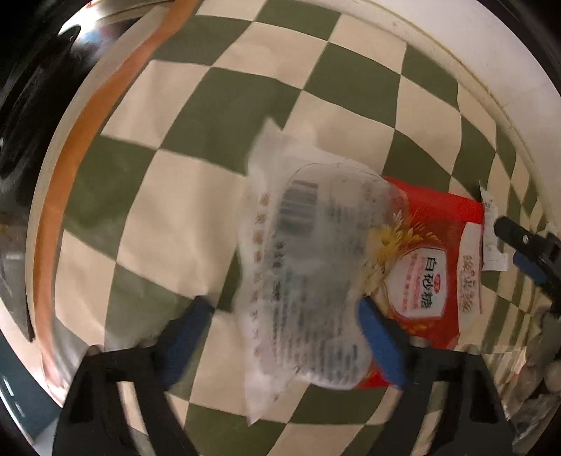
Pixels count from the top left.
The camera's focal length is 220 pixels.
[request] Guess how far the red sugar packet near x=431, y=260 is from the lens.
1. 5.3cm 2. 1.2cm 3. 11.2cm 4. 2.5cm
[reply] 3.
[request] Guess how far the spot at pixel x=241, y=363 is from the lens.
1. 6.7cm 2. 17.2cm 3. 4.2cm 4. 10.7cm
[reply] 4.
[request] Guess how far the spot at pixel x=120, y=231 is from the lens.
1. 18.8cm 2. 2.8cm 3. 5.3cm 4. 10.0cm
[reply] 4.
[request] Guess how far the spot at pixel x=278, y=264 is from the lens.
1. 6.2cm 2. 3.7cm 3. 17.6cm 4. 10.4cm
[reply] 4.
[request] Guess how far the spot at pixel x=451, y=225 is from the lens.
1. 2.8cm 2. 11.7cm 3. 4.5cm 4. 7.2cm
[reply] 2.
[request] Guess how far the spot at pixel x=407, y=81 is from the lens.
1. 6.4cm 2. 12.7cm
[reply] 2.
